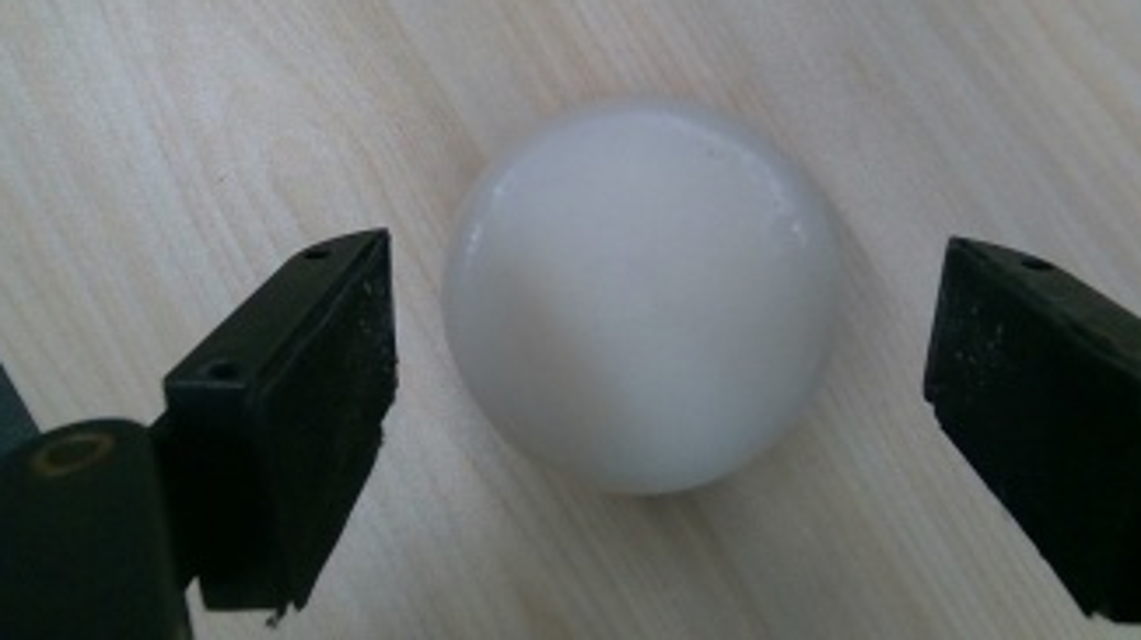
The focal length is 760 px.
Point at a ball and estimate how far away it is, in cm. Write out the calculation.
Location: (645, 292)
Opposite edges: (456, 233), (825, 356)
Span in the image = sqrt((825 - 456)**2 + (356 - 233)**2) = 389 px
Physical span ~ 6.2 cm
Distance from the camera = focal length * physical span / span in the image = 760 * 6.2 / 389 = 12.1 cm
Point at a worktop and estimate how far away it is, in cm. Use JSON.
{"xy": [197, 12], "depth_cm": 15.6}
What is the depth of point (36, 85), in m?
0.155
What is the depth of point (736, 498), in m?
0.153
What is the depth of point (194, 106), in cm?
15.5
